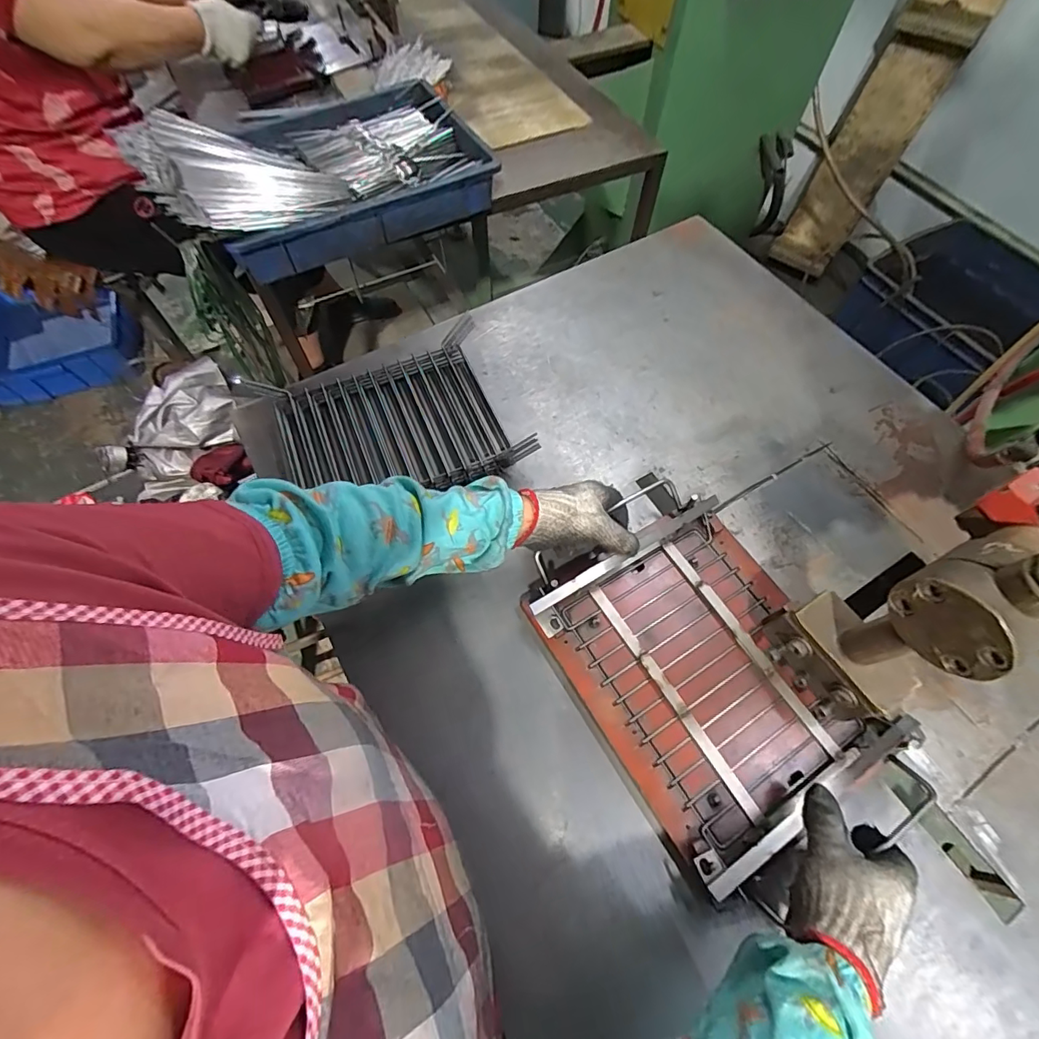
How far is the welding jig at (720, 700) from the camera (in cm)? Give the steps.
Edge pixels: (547, 567), (785, 847)
Actual size ≈ 35.3 cm
Size in the image = √((785 − 547)² + (847 − 567)²) = 367 px
Focal length ≈ 490 px
Distance from the camera = focal length × actual size / size in the image = 490 × 35.3 / 367 = 47.1 cm
